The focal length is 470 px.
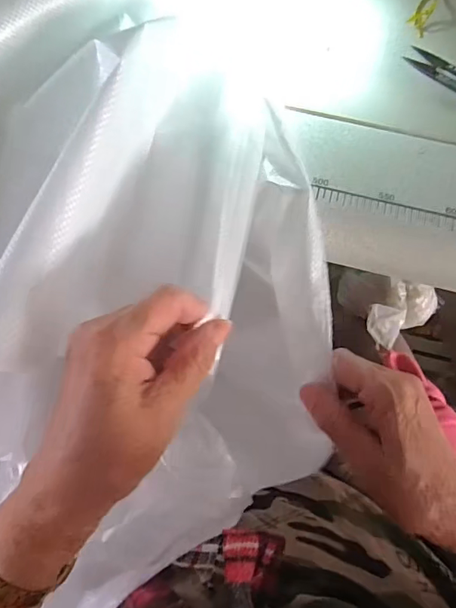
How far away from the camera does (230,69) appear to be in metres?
0.347

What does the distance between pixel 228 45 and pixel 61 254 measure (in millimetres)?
219

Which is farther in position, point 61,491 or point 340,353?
point 340,353

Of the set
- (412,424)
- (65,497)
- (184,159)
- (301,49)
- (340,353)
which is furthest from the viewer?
(301,49)

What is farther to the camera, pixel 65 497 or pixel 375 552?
pixel 375 552

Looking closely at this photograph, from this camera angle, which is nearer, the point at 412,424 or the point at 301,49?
the point at 412,424

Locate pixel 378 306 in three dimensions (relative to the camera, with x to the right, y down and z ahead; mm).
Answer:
(160, 2, 493)

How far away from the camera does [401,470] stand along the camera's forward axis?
10.20 inches

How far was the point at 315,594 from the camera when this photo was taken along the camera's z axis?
289 mm

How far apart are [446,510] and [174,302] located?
0.610ft

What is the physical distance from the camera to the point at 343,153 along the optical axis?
351 mm

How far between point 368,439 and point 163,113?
10.03 inches

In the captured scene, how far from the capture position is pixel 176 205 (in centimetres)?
32.2

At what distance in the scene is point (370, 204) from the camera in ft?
1.109

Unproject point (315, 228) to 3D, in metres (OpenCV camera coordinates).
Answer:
(0.058, -0.050, 0.307)

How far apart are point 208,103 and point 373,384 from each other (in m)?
0.226

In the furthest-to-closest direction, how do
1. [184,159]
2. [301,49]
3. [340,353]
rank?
1. [301,49]
2. [184,159]
3. [340,353]

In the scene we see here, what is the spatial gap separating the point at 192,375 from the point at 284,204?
0.137 meters

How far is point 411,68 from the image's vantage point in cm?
37.7

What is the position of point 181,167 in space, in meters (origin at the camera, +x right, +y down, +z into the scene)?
(-0.032, -0.096, 0.326)

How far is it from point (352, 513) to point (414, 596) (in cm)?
6.2

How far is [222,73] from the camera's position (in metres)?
0.344

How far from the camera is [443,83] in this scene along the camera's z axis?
36.9cm
